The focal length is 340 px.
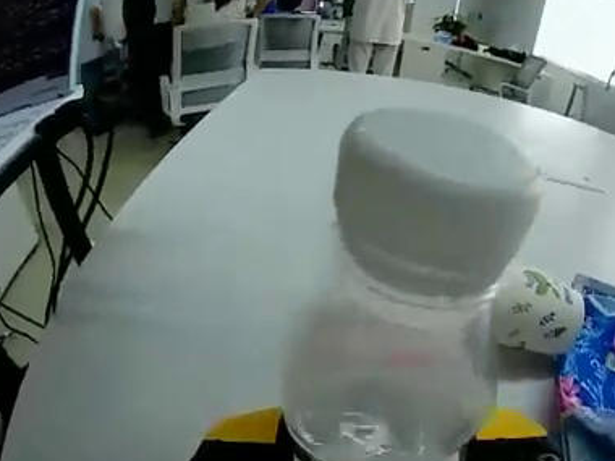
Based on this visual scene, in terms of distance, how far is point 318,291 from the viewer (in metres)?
0.26

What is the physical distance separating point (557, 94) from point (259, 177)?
12.300 feet

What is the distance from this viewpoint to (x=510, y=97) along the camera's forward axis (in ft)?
8.41

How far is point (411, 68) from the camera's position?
2.77 meters

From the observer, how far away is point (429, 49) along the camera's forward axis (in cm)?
268.8

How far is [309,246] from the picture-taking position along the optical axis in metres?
0.30

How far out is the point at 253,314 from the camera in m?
0.24

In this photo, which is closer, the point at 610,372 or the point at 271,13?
the point at 610,372

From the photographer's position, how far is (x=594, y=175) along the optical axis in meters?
0.49

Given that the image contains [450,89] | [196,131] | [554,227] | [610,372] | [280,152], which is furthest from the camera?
[450,89]

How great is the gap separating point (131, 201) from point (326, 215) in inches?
9.03

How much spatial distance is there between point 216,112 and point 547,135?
0.74 m

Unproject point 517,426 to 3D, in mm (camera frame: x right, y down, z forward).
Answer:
(60, 59, 75)

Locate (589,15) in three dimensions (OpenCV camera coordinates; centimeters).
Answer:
(287.5, -254.9, 221.7)

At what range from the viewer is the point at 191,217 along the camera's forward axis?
1.101 ft

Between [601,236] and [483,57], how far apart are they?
353.3cm

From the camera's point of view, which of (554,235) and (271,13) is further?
(271,13)

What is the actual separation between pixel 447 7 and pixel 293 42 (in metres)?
3.96

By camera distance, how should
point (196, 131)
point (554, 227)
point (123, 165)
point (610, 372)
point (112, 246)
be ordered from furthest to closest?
point (123, 165)
point (196, 131)
point (554, 227)
point (112, 246)
point (610, 372)

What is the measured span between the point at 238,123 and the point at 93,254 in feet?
1.11

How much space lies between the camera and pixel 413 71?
2.79 m

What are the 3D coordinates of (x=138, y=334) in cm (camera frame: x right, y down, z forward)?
(-12.9, 7.2, 22.4)

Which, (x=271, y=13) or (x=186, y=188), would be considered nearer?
(x=186, y=188)
